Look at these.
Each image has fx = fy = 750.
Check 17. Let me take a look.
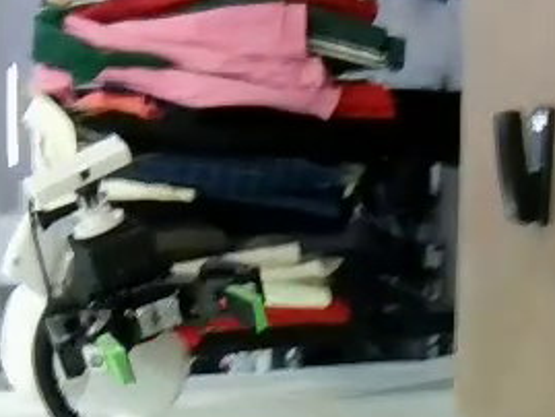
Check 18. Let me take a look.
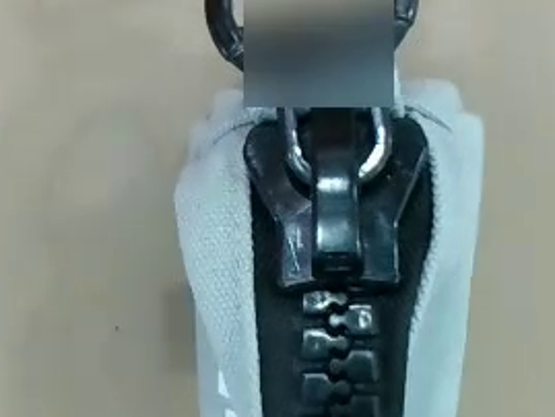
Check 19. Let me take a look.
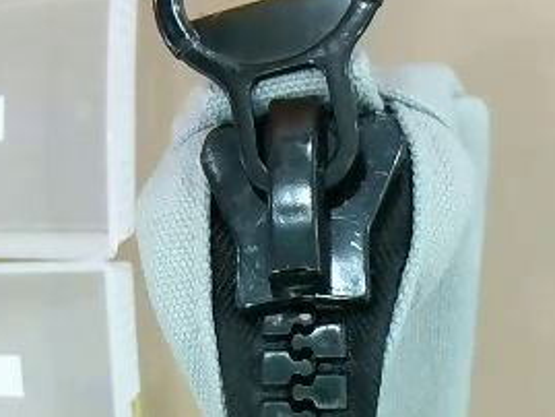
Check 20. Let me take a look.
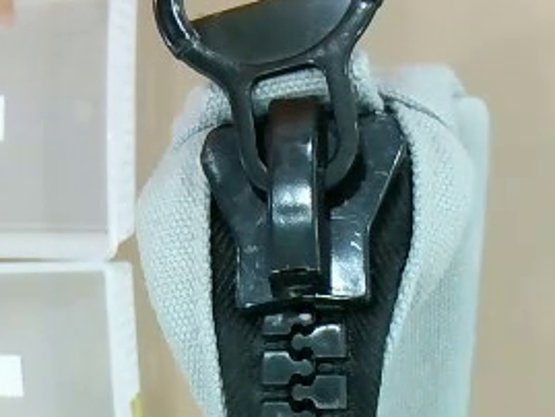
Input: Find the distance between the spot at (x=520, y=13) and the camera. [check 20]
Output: 0.52 m
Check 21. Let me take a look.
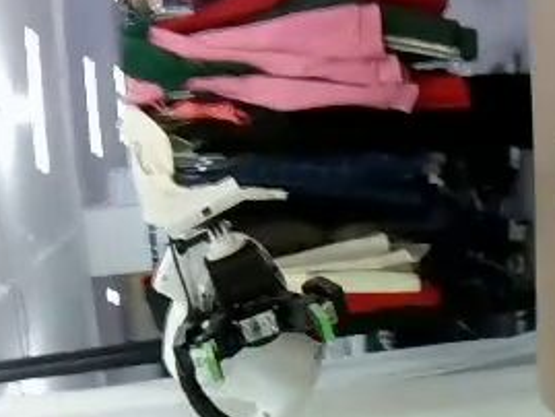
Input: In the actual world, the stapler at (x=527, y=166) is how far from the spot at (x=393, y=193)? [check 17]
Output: 2.46 m
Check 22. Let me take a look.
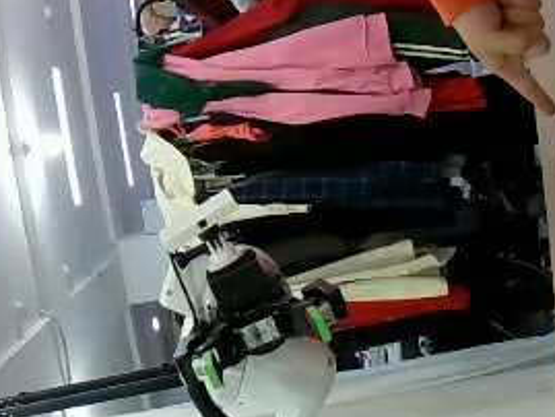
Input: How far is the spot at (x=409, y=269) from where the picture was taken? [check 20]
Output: 0.11 m
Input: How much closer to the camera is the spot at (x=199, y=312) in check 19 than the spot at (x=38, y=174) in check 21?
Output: 4.95 m
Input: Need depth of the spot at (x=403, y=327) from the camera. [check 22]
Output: 2.19 m
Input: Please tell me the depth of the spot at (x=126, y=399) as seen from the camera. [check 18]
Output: 0.23 m
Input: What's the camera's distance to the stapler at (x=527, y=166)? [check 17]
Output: 0.71 m
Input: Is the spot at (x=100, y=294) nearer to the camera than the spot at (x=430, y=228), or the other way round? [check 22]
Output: the spot at (x=430, y=228)
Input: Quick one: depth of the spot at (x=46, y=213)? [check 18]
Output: 0.22 m
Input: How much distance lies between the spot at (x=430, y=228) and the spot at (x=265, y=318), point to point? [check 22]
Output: 1.45 m
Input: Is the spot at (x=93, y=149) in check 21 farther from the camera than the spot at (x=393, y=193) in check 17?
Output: yes
